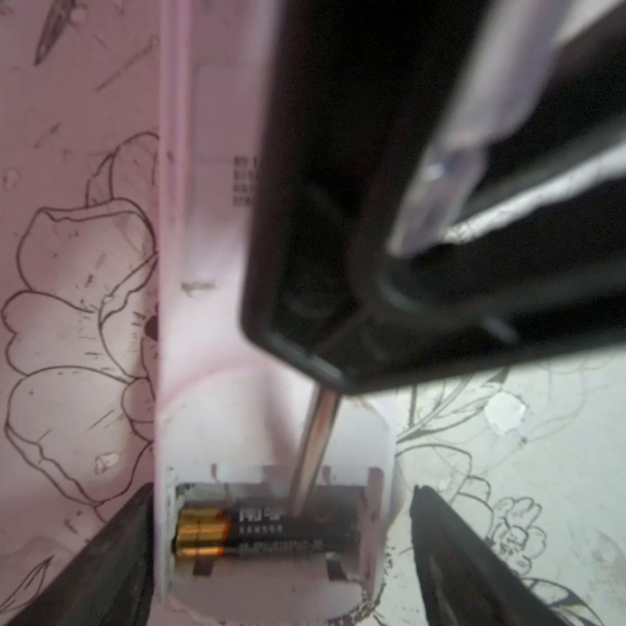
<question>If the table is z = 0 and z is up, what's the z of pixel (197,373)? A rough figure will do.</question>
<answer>0.02m</answer>
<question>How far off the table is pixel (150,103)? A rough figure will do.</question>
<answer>0.00m</answer>
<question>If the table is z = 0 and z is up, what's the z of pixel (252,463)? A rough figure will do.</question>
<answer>0.02m</answer>
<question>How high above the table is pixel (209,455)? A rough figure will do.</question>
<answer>0.02m</answer>
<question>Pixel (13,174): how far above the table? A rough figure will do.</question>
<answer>0.00m</answer>
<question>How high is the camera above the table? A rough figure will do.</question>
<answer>0.09m</answer>
